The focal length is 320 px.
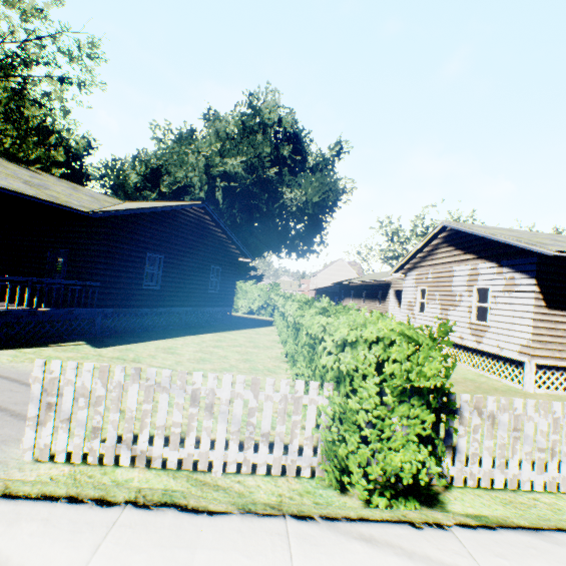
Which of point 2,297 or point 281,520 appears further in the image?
point 2,297

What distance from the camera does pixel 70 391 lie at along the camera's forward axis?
13.4ft

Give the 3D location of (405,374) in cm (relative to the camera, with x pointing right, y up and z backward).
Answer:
(133, -98, -347)

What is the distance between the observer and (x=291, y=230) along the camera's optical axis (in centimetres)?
4680

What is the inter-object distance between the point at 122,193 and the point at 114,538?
41.2 m

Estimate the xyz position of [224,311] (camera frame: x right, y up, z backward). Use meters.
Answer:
(-3.77, -1.78, -21.01)

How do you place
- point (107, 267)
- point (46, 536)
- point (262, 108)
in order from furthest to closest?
1. point (262, 108)
2. point (107, 267)
3. point (46, 536)

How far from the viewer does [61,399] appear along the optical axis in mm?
6183

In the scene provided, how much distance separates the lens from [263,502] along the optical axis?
142 inches

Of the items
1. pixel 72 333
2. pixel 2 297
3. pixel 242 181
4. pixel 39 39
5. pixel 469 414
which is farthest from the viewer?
pixel 242 181

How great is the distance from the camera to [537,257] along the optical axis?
1058cm

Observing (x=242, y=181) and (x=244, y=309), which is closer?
(x=244, y=309)

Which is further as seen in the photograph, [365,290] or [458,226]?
[365,290]

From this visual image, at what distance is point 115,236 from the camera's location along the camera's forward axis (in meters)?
12.8

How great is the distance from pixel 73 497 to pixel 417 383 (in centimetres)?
384

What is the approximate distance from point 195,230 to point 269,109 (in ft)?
102

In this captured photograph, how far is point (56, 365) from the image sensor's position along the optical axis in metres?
4.09

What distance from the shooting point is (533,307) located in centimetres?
1054

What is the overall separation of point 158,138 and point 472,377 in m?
45.0

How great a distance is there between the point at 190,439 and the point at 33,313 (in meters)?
9.03

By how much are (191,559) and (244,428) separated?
2.90 metres

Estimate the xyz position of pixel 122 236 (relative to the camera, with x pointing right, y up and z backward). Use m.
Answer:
(-6.50, 1.90, -13.11)

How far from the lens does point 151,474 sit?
410 cm
